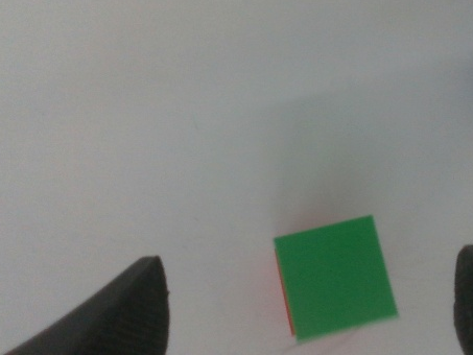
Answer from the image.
Question: Is the green cube @ (334, 277) at a distance of less than 6.3 centimeters from the tips of the gripper fingers? Yes or no?
Answer: No

